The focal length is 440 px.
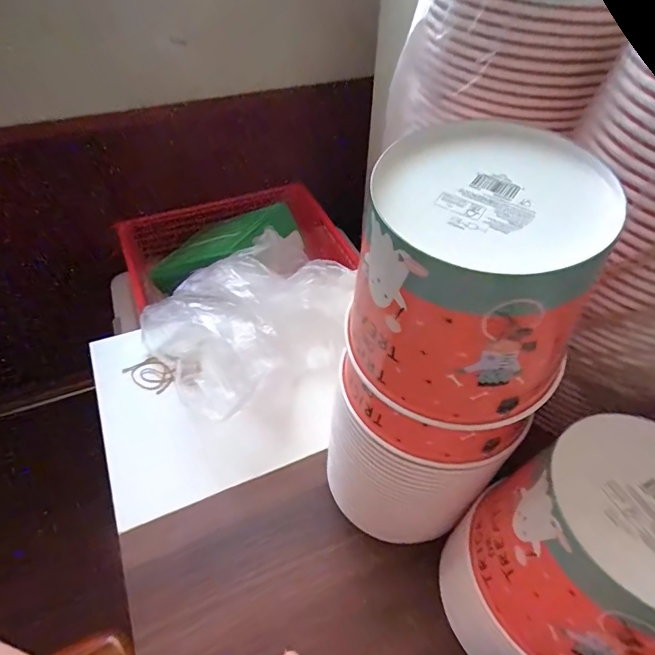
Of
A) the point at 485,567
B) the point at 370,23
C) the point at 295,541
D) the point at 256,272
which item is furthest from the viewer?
the point at 370,23

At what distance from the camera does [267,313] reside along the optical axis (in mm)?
579

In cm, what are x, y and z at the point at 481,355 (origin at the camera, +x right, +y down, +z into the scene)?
(8.5, 1.6, 24.4)

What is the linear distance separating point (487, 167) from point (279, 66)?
39.64 inches

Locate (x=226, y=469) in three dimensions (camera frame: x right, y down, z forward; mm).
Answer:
(-114, 160, 499)

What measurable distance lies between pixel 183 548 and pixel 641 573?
1.297 ft

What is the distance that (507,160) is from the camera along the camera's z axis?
0.870ft

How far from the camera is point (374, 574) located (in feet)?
1.451

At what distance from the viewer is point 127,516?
1.527 ft

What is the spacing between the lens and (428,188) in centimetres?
25.5

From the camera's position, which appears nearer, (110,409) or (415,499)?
(415,499)

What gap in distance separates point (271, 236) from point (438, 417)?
1.537 feet

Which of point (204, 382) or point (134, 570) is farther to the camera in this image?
point (204, 382)

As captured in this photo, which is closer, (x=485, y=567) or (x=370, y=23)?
(x=485, y=567)

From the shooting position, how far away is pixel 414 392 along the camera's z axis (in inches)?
11.19

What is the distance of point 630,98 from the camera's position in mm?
265

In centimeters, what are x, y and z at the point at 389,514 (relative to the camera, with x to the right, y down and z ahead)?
(6.1, 18.1, 42.9)

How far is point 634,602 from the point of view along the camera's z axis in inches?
9.56

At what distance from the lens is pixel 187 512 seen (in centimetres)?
47.9

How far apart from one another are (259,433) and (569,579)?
332mm

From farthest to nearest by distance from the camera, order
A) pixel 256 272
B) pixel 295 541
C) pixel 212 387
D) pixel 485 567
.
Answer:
pixel 256 272
pixel 212 387
pixel 295 541
pixel 485 567

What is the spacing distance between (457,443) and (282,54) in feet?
3.427

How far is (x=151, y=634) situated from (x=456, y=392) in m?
0.363
